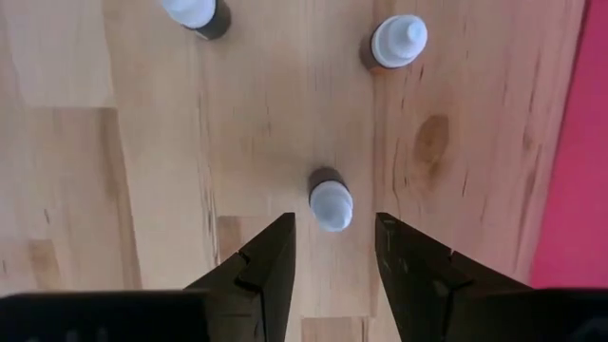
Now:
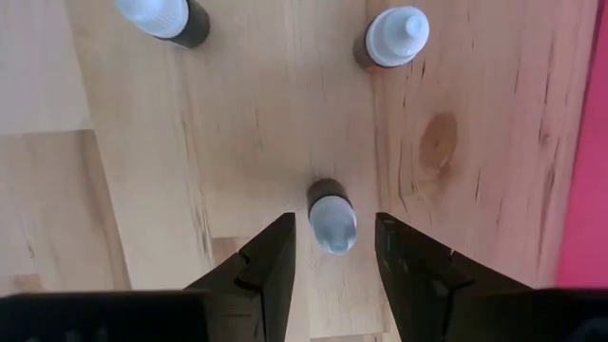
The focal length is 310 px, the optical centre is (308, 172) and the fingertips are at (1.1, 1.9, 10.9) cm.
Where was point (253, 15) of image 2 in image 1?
[271, 13]
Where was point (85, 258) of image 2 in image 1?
[96, 230]
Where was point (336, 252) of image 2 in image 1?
[333, 229]
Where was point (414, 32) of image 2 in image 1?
[414, 38]
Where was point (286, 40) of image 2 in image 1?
[299, 37]
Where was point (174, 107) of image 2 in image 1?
[191, 94]
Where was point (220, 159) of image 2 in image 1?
[231, 143]
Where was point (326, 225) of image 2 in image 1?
[325, 207]
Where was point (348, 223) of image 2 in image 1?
[345, 206]
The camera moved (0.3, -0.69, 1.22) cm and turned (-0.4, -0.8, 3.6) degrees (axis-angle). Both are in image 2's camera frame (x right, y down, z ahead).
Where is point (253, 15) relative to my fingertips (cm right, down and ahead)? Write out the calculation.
Match in image 1: (271, 13)
Lens distortion: small
Without the rotation = (271, 13) rotated by (0.4, 0.8, -3.6) degrees = (265, 13)
Shift in x = 265 - 253 = 12 px
Pixels from centre = 265 - 308 = -43 px
Depth = (focal length × move right - pixels from centre × move ahead) / shift = (310 × 0.3 - (-43) × 1.22) / 12 = (93 - (-52.46)) / 12 = 145.46 / 12 = 12.1 cm
Right of the camera = (x - centre x) × depth / focal length = (253 - 308) × 12.1 / 310 = -2.1 cm
Down from the camera = (y - centre y) × depth / focal length = (15 - 172) × 12.1 / 310 = -6.1 cm
Offset = (right, down, depth) - fingertips = (-2.1, -6.1, 12.1) - (1.1, 1.9, 10.9) = (-3.2, -8.0, 1.2) cm
Between the fingers? no
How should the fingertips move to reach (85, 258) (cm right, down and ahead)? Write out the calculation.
Match in image 1: (96, 230)
Lens distortion: small
Without the rotation = (96, 230) rotated by (0.4, 0.8, -3.6) degrees = (107, 240)
Shift in x = 107 - 85 = 22 px
Pixels from centre = 107 - 308 = -201 px
Depth = (focal length × move right - pixels from centre × move ahead) / shift = (310 × 0.3 - (-201) × 1.22) / 22 = (93 - (-245.22)) / 22 = 338.22 / 22 = 15.4 cm
Right of the camera ≈ -11.3 cm
Down from the camera ≈ 4.3 cm
Offset = (right, down, depth) - fingertips = (-11.3, 4.3, 15.4) - (1.1, 1.9, 10.9) = (-12.4, 2.4, 4.5) cm
Between the fingers? no
